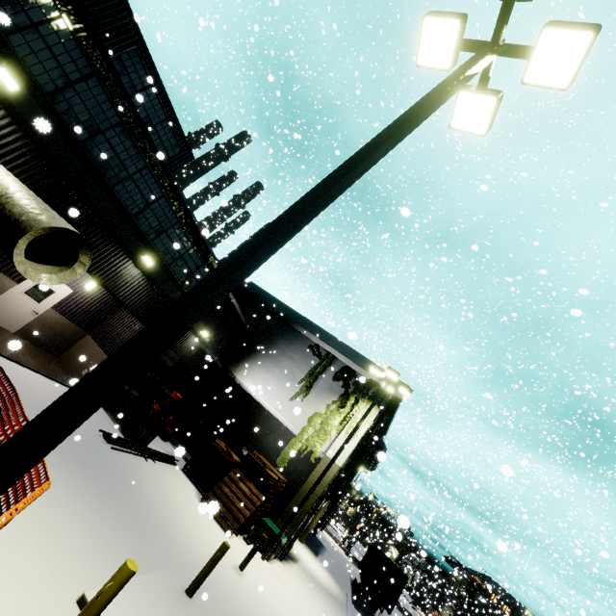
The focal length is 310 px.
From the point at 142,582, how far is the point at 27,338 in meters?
10.9

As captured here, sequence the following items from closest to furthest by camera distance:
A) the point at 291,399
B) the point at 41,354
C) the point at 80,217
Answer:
the point at 80,217 < the point at 41,354 < the point at 291,399

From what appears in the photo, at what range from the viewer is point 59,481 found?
22.3 feet

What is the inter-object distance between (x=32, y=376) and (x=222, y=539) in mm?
8848

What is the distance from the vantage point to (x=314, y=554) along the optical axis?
2267 centimetres

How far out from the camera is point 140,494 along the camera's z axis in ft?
30.6

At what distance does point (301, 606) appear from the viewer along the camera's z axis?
11797 mm

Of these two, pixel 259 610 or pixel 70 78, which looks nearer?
pixel 70 78

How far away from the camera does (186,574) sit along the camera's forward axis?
744cm

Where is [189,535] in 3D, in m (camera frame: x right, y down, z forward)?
(-3.72, 7.13, 9.65)

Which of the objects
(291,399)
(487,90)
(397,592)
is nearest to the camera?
(487,90)

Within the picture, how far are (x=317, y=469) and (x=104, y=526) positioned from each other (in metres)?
11.1

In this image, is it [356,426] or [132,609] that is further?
[356,426]

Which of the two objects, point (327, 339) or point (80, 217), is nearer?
point (80, 217)

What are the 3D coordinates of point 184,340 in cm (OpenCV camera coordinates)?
(-653, 170, 1627)

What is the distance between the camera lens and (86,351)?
1359 cm

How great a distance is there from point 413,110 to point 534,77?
248 cm

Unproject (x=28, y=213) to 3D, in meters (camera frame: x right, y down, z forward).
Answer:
(-4.60, -1.56, 5.06)

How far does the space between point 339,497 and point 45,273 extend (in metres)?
34.7

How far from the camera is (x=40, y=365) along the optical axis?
11344 millimetres

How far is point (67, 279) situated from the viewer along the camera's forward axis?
5.47 m

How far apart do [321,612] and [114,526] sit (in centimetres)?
1124

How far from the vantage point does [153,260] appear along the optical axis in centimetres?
1255
